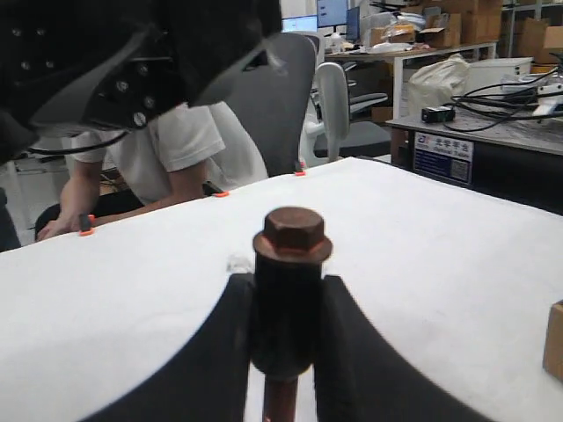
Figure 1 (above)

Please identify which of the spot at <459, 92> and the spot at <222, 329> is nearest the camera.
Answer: The spot at <222, 329>
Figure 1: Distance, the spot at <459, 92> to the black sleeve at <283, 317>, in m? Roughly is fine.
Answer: 3.38 m
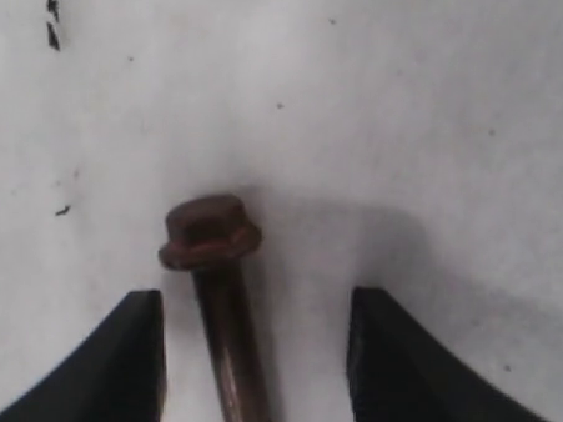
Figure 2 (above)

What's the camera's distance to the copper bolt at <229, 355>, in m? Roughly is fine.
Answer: 0.14 m
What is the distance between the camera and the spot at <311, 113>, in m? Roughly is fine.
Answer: 0.13 m
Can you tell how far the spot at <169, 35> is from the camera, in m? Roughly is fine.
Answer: 0.14 m
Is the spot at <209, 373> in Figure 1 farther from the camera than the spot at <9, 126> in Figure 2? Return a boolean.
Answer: False
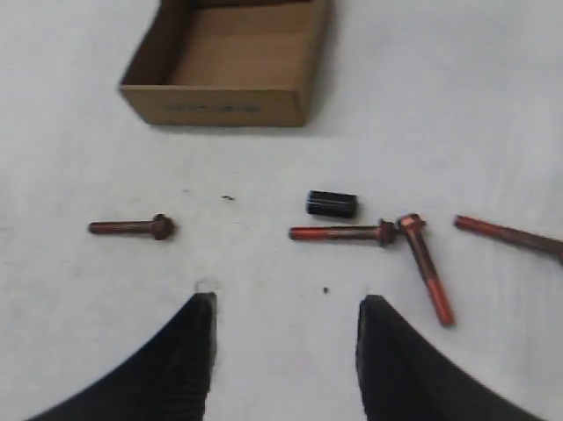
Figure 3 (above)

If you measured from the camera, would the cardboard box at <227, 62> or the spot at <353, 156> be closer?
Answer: The spot at <353, 156>
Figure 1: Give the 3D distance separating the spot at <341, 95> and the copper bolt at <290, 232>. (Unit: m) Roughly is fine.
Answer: 1.10 m
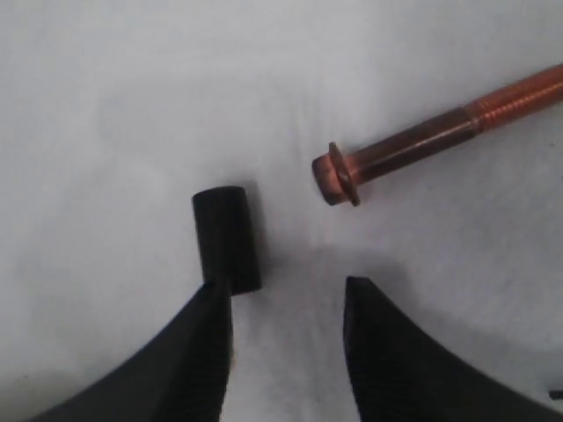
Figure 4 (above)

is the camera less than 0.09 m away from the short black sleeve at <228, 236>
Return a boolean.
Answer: False
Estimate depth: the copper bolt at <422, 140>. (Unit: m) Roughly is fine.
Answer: 0.13 m
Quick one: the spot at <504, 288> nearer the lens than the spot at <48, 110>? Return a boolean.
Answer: True
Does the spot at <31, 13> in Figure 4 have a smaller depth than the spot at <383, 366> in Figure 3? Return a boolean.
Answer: False
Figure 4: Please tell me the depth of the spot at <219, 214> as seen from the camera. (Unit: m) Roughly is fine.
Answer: 0.14 m
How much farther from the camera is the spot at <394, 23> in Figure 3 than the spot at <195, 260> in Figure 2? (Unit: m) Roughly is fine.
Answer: 0.25 m
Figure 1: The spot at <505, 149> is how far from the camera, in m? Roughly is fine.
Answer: 0.60 m
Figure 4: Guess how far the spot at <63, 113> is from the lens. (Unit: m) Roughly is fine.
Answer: 0.19 m
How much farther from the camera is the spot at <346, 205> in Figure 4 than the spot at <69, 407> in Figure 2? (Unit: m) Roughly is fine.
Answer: 0.07 m
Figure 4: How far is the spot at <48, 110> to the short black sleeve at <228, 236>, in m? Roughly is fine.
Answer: 0.11 m
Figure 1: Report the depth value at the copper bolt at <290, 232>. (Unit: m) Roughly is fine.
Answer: 0.10 m
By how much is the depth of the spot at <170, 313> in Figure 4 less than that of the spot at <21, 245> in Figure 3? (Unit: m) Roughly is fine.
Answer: 0.20 m
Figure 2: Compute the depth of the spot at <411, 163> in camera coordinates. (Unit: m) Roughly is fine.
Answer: 0.13 m
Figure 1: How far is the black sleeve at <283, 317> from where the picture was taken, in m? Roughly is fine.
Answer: 0.10 m
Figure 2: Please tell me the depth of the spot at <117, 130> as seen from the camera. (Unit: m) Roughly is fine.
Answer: 0.14 m
